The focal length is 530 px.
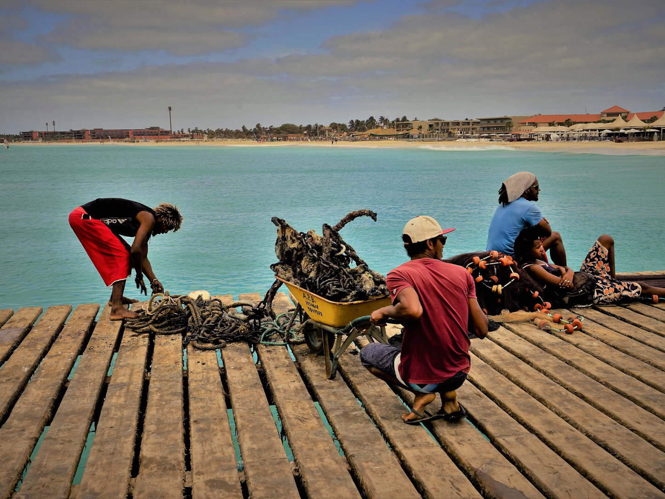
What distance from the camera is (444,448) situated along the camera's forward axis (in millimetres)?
3243

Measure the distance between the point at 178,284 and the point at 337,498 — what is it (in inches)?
350

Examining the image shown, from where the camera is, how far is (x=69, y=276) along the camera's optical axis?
1185 centimetres

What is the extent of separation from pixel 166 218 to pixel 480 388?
347cm

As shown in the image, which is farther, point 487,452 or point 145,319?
point 145,319

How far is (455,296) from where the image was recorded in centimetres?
300

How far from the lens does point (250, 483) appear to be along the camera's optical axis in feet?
9.04

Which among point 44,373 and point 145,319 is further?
point 145,319

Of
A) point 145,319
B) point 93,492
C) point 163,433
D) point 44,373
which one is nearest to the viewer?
point 93,492

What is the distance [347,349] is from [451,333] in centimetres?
176

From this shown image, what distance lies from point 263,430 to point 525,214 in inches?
143

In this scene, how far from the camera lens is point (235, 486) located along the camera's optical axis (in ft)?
8.98

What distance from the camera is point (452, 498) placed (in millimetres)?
2626

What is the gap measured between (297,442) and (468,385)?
1.45 m

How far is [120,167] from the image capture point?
5880 centimetres

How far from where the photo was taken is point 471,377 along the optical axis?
4007 mm

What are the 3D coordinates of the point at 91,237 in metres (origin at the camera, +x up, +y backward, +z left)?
(0.12, -5.27, 2.39)

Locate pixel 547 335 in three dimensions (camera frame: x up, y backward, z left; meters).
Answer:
(-0.81, -4.98, -2.03)

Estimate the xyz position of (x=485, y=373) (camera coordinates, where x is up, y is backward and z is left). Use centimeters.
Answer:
(-96, -409, -118)

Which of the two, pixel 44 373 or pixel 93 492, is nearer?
pixel 93 492

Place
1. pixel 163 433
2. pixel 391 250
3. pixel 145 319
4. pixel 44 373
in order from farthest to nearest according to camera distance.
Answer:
pixel 391 250 > pixel 145 319 > pixel 44 373 > pixel 163 433

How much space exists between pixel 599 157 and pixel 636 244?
44.5 metres

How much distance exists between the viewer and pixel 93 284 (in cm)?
1115
